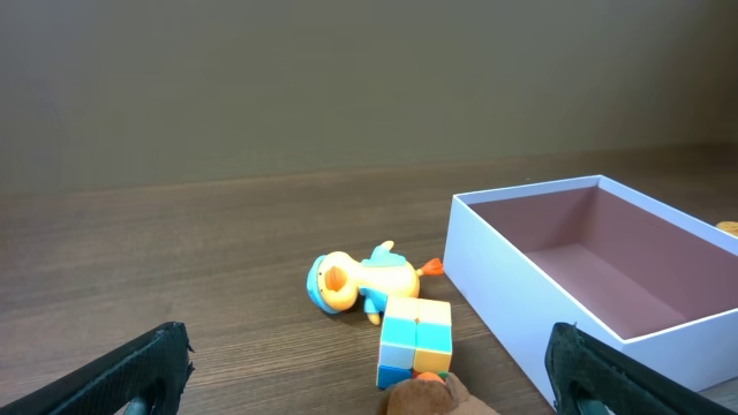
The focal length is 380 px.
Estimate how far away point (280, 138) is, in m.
0.592
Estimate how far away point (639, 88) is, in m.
0.716
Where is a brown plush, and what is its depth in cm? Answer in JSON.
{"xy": [436, 397], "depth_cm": 20.5}
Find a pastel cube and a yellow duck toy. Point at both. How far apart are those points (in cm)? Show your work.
Pastel cube: at (412, 339), depth ≈ 25.8 cm
Yellow duck toy: at (351, 280), depth ≈ 32.4 cm
Difference in the image plane ≈ 5.3 cm
Depth difference = 32.4 - 25.8 = 6.6 cm
Straight-line distance = √(difference in the image plane² + depth difference²) = √(5.3² + 6.6²) = 8.5 cm
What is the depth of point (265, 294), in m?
0.366
